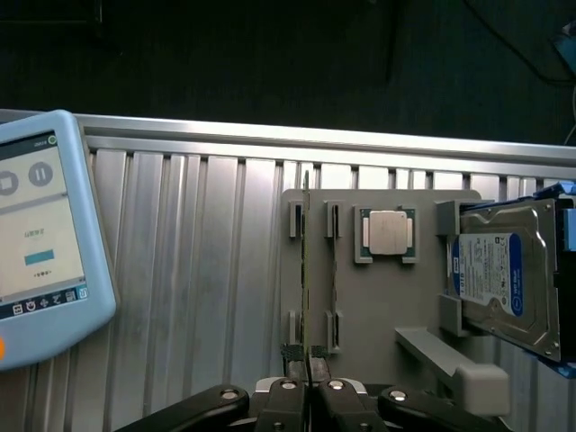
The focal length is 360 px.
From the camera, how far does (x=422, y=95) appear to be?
4.117 ft

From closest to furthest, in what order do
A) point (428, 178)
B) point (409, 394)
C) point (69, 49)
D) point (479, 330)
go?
point (409, 394) < point (479, 330) < point (428, 178) < point (69, 49)

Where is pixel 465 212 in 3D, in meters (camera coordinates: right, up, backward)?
(0.164, 0.007, -0.323)

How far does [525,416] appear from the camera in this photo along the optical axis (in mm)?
364

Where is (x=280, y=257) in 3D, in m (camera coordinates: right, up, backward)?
(-0.007, -0.039, -0.367)

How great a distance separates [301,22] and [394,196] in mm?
1135

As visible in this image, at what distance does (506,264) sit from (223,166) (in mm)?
272

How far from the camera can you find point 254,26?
1263 mm

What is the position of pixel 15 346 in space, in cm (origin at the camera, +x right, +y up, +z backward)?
(-24.9, -11.7, -32.2)

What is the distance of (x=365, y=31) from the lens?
4.174 ft

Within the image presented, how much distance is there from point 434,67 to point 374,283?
1.18 metres

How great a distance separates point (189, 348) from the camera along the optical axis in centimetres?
36.2

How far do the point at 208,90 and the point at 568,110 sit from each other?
1.30 m

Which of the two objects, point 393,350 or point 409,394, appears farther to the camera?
point 393,350

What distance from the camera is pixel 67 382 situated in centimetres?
36.0

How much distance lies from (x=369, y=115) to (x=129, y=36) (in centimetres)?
89.8

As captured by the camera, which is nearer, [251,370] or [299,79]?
[251,370]

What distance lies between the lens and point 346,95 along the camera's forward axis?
1247 mm

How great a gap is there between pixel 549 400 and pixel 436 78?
1165 mm

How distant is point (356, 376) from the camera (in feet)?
1.16

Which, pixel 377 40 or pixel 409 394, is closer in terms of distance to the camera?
pixel 409 394

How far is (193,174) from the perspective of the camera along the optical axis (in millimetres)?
373

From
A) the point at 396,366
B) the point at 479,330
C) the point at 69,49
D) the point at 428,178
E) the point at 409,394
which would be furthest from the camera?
the point at 69,49
